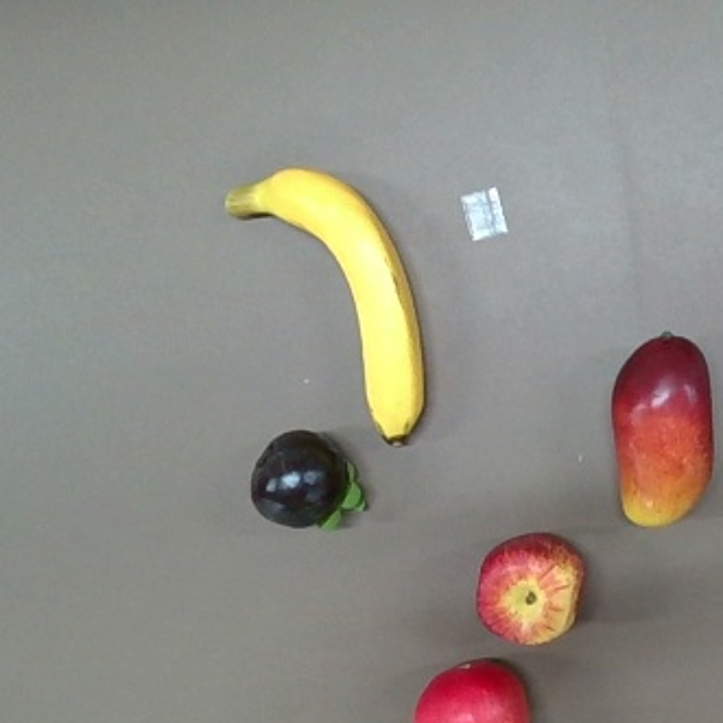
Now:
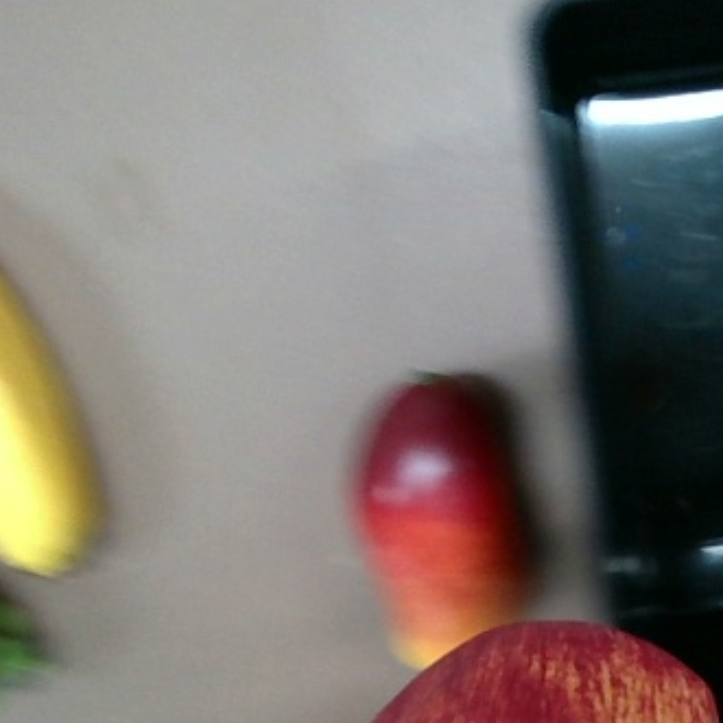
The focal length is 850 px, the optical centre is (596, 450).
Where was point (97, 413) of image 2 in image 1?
[436, 342]
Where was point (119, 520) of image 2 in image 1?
[433, 415]
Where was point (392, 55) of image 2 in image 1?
[666, 148]
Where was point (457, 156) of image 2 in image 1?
[695, 211]
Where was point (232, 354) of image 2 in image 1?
[533, 314]
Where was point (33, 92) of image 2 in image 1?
[446, 143]
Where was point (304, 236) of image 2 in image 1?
[593, 247]
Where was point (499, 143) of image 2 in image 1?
[721, 206]
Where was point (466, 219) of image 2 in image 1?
[694, 248]
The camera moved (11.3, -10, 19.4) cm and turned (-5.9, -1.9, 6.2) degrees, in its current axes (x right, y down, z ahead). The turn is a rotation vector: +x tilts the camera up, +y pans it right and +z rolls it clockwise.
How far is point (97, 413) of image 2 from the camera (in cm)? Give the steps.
In image 1: (436, 342)
Lens distortion: small
Without the rotation = (436, 342) rotated by (5.9, 1.9, -6.2) degrees = (447, 269)
Disparity in x = 447 − 97 = 350 px
Pixels from centre = 447 − 596 = -149 px
Depth = (focal length × move right − pixels from centre × move ahead) ÷ disparity = (850 × 11.3 − (-149) × 19.4) ÷ 350 = (9605 − (-2890.6)) ÷ 350 = 12495.6 ÷ 350 = 35.7 cm
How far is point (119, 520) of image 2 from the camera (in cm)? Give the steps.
In image 1: (433, 415)
Lens distortion: small
Without the rotation = (433, 415) rotated by (5.9, 1.9, -6.2) degrees = (453, 344)
Disparity in x = 453 − 119 = 334 px
Pixels from centre = 453 − 596 = -143 px
Depth = (focal length × move right − pixels from centre × move ahead) ÷ disparity = (850 × 11.3 − (-143) × 19.4) ÷ 334 = (9605 − (-2774.2)) ÷ 334 = 12379.2 ÷ 334 = 37.1 cm
